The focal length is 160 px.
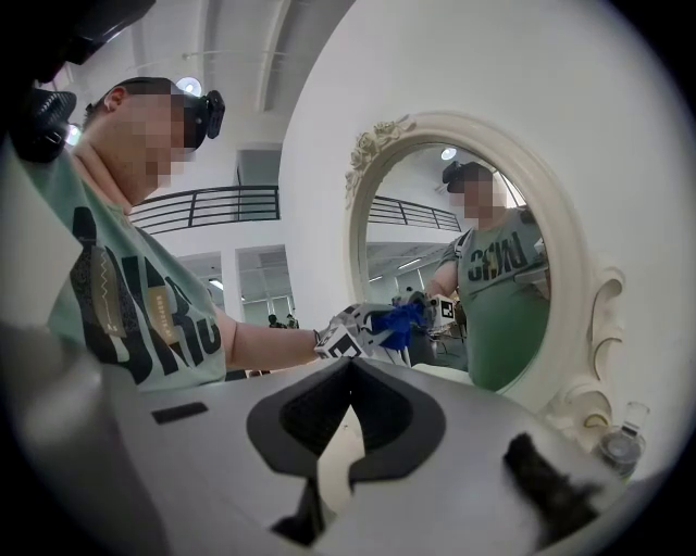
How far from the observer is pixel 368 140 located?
30.2 cm

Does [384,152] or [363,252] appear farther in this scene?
[363,252]

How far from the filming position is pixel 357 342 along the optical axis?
0.298 metres

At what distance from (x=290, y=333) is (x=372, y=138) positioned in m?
0.503

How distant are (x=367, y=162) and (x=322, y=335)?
42.8 centimetres

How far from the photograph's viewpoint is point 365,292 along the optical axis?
0.518 metres

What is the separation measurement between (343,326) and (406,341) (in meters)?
0.168

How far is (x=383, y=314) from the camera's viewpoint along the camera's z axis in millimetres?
361

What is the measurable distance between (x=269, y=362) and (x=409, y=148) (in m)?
0.579

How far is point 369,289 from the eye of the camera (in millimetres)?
522

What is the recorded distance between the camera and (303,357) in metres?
0.368

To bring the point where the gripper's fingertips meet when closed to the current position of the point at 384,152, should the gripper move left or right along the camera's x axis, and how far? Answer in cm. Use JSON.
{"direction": "right", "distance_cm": 8.1}

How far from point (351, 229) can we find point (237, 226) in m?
2.352

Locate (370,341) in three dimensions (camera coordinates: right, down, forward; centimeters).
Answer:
(4.2, 13.5, 33.7)

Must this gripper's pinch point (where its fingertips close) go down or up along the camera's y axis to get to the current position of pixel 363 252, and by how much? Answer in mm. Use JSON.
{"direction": "up", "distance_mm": 138}

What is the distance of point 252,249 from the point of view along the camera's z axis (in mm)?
2140

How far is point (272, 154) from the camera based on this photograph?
2.867m

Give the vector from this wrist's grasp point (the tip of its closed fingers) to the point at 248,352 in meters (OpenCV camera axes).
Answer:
(-0.246, 0.130, 0.242)

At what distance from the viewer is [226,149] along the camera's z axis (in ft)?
7.942

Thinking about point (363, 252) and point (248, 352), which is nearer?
point (248, 352)

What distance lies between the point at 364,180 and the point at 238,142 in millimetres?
4172

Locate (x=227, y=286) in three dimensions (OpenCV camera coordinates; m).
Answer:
(-1.572, 0.092, 1.812)

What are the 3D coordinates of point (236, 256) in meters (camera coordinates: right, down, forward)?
(-1.572, -0.306, 1.983)
